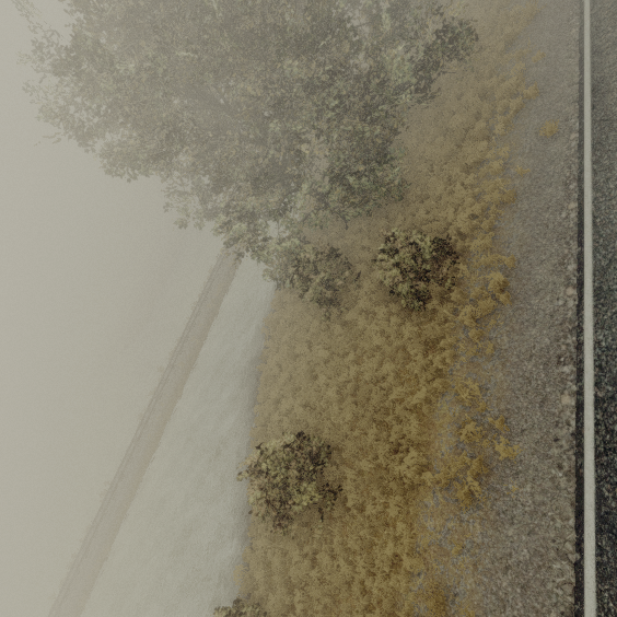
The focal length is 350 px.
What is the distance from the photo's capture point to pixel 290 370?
58.0ft

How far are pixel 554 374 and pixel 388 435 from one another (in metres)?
5.09

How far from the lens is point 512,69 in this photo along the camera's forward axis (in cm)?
1537

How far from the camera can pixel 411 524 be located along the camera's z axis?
960cm

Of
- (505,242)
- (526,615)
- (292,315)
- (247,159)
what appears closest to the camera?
(526,615)

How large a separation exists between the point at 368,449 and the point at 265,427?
614cm

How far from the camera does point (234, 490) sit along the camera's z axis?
16799mm

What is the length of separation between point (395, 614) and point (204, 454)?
49.9ft

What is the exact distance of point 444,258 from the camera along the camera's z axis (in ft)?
44.6

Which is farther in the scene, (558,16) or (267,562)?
(558,16)

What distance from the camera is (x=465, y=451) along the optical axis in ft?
30.7

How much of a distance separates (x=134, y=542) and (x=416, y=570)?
22494mm

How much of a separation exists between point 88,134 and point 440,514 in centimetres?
1793

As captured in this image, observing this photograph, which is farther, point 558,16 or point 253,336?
point 253,336

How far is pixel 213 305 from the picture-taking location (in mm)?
32563

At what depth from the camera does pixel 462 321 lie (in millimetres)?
11424

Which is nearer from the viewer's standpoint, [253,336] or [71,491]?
[253,336]

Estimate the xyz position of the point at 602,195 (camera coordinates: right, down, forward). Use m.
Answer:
(7.98, -3.05, 10.06)

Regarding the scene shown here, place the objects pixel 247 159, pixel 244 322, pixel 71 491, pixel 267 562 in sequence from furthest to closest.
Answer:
pixel 71 491 → pixel 244 322 → pixel 247 159 → pixel 267 562

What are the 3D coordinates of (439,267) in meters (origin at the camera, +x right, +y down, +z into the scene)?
(4.64, -1.43, 12.82)
